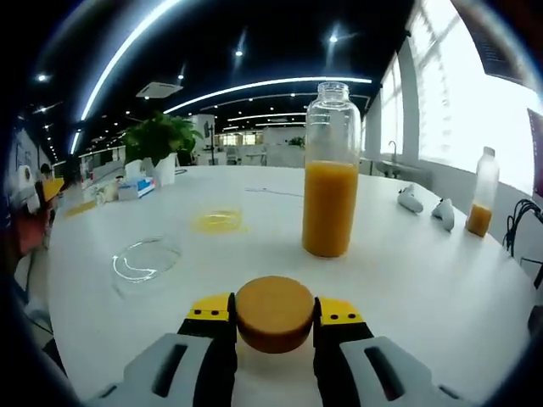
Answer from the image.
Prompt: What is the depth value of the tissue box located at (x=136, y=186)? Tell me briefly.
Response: Somewhere near 446 millimeters.

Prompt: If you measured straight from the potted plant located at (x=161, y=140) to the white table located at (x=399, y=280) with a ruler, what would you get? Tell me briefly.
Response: 771 millimeters

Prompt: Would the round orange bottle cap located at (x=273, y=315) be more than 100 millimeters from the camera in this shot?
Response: no

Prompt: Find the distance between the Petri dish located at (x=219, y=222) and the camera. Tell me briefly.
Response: Roughly 317 millimeters from the viewpoint.

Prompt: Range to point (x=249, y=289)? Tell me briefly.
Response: I'd estimate 98 millimeters.

